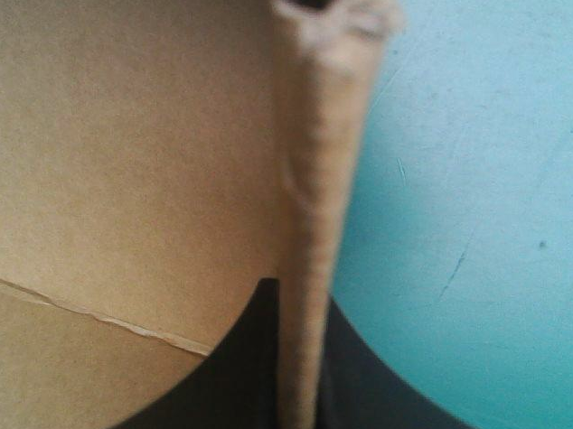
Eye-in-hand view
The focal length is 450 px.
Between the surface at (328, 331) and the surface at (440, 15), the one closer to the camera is the surface at (328, 331).
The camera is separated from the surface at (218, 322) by 9.8 in.
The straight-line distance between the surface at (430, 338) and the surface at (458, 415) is 1.7 in.
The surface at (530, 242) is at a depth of 8.6 in.
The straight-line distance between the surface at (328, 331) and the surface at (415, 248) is 5.8 in.
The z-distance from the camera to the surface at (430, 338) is 9.2 in.
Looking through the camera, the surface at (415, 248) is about 9.0 in away.
